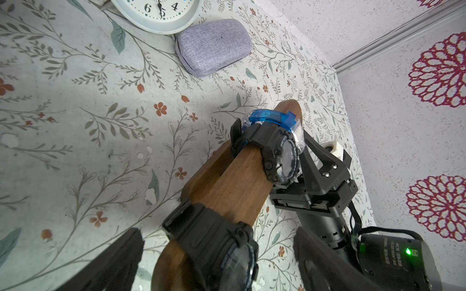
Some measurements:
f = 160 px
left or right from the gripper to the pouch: left
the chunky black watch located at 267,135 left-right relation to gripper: right
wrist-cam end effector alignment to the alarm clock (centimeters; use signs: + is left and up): 7.0, 12.6
